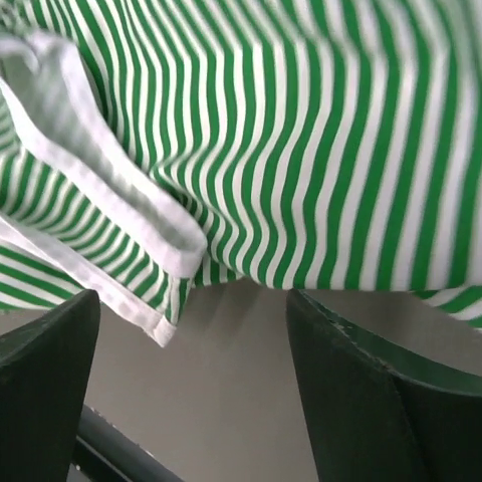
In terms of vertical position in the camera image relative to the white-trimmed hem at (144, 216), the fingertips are further down.
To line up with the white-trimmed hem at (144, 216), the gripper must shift left.
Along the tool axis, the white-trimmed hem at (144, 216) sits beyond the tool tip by 0.04 metres.
